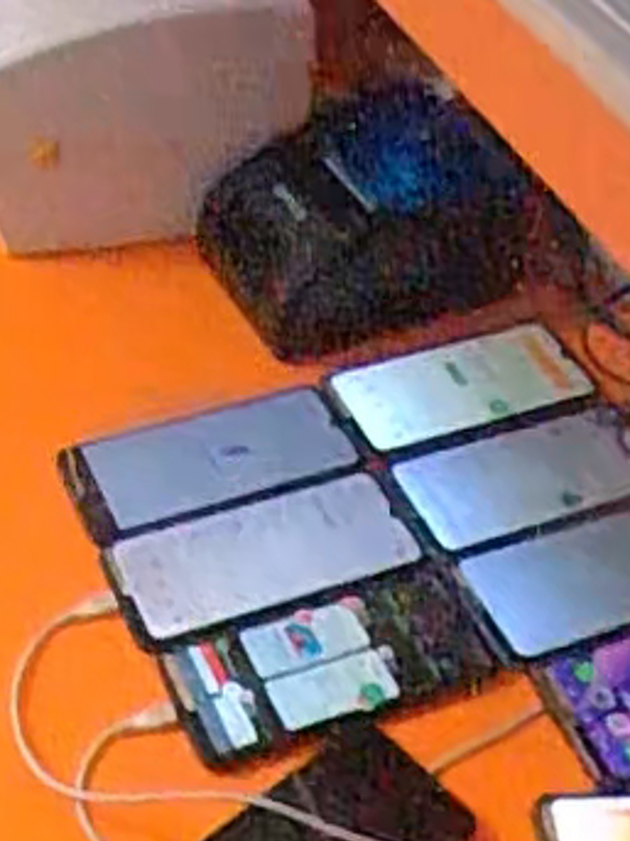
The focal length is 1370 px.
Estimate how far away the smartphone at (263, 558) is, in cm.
74.9
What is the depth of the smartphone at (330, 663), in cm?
70.2
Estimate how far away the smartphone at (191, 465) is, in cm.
79.2
